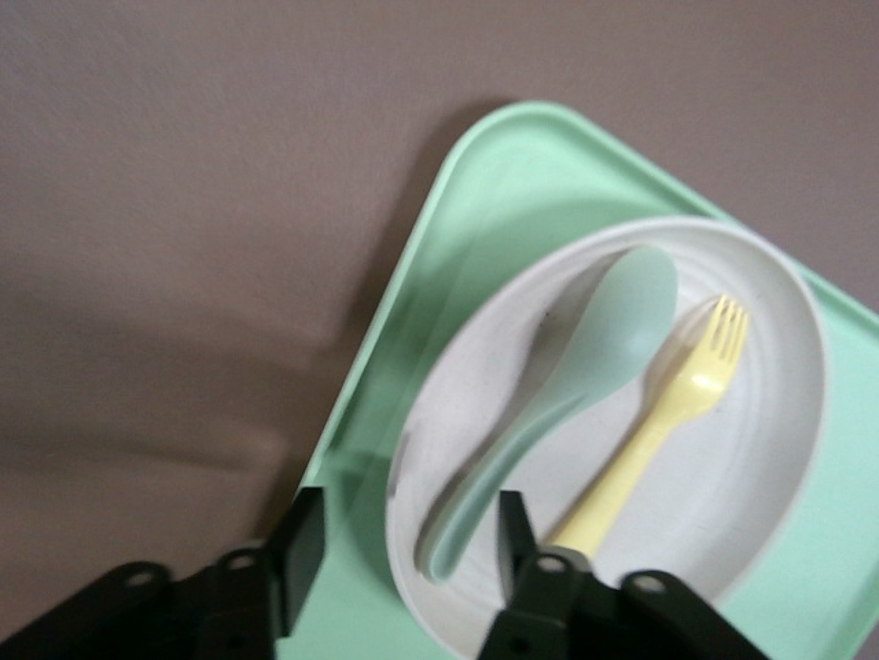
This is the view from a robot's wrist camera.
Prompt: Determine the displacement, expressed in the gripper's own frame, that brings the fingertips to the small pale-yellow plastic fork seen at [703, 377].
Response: right by 115mm / up by 41mm / forward by 52mm

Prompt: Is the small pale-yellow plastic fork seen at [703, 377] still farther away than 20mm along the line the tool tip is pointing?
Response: yes

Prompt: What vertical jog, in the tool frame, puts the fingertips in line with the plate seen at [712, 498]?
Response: down by 22mm

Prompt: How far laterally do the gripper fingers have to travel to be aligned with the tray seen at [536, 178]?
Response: right by 42mm

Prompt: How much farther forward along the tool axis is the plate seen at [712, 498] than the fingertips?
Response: 84mm

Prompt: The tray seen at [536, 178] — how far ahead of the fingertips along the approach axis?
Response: 29mm

